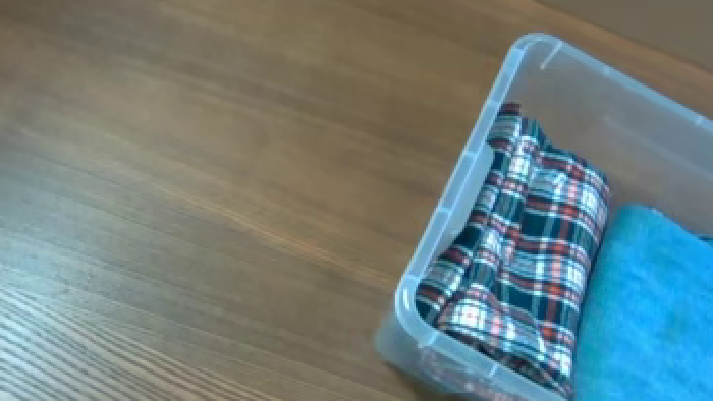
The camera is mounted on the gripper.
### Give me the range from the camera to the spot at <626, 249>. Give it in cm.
56.9 centimeters

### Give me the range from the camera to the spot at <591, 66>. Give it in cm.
53.7 centimeters

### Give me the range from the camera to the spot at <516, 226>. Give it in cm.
54.0 centimeters

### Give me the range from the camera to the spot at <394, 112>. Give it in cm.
64.0 centimeters

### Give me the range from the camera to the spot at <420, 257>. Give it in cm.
44.1 centimeters

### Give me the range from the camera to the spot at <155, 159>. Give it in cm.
56.2 centimeters

